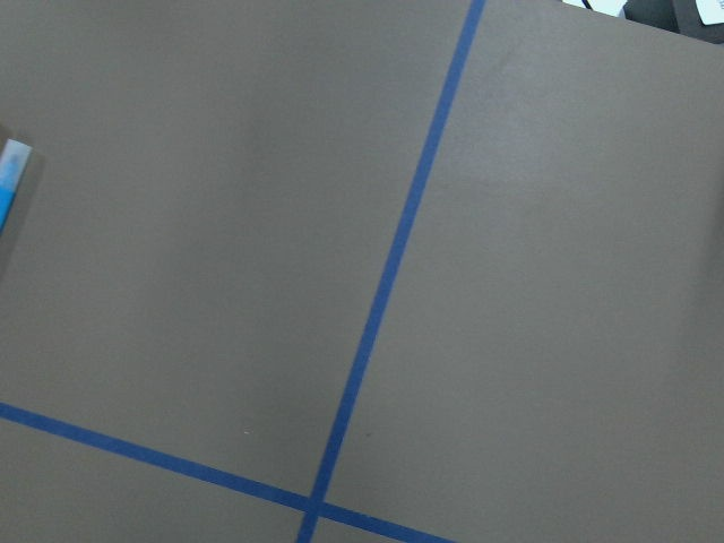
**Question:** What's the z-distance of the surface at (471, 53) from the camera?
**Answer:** 38.7 cm

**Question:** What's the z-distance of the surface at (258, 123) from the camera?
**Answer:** 38.3 cm

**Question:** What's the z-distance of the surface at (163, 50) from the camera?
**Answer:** 38.8 cm

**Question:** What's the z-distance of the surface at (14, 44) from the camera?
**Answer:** 38.9 cm

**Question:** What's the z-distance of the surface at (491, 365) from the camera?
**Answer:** 36.7 cm

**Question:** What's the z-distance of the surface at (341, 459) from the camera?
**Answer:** 36.2 cm

